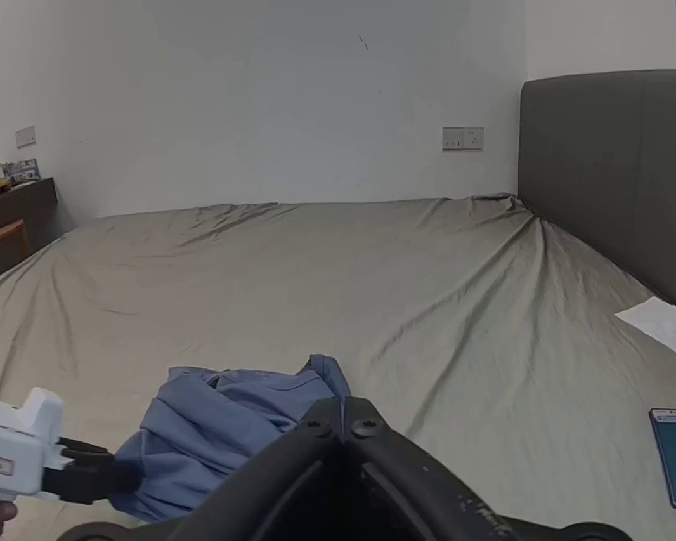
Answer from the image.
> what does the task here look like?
handling or folding laundry
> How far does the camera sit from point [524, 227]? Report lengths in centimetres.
106.1 centimeters
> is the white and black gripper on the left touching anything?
yes, its black tip is at the edge of a crumpled blue cloth.
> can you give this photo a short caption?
robot grippers at work over a bed
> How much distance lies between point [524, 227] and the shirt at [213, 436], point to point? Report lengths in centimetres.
106.9 centimeters
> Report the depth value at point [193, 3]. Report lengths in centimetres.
113.9 centimeters
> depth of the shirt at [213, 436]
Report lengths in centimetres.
36.1 centimeters
